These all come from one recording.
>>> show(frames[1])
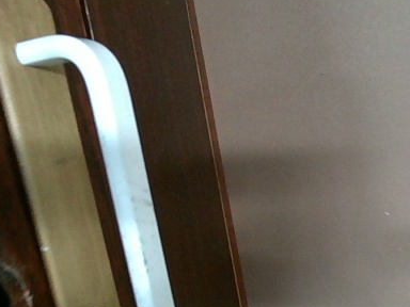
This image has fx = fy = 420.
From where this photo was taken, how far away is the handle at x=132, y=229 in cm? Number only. 13.9
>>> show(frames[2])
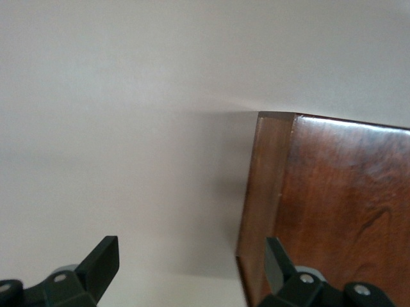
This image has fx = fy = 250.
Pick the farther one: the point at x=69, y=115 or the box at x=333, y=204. point at x=69, y=115
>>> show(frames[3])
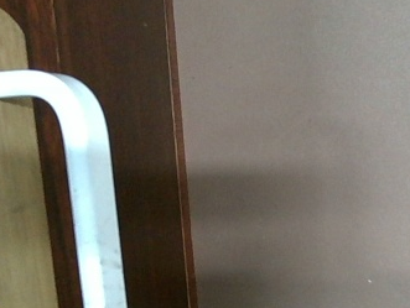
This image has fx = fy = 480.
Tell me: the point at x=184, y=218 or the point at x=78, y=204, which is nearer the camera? point at x=78, y=204
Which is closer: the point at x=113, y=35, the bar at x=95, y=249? bar at x=95, y=249
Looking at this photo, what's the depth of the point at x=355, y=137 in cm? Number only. 25.9
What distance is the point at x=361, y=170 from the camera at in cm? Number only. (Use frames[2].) 34.0
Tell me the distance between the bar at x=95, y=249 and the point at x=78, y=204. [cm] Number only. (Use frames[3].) 1.4
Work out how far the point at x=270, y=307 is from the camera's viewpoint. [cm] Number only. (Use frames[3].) 28.5
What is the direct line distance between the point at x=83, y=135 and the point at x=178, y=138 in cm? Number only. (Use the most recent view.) 15.4
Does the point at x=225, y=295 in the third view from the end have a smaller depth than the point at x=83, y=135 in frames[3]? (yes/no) No
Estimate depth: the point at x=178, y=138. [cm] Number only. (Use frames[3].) 29.2
